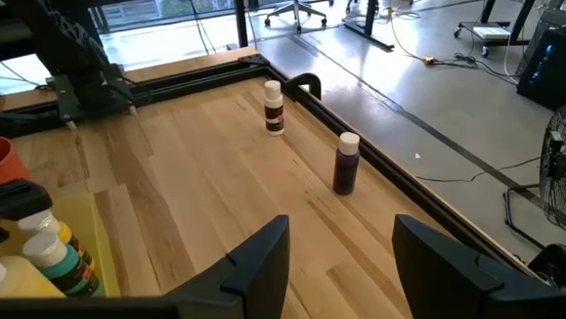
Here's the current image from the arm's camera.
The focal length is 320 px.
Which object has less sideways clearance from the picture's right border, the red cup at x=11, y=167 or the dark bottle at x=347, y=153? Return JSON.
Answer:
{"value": "the dark bottle"}
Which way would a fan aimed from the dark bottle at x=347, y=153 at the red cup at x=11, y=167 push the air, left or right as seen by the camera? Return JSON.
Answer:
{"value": "left"}
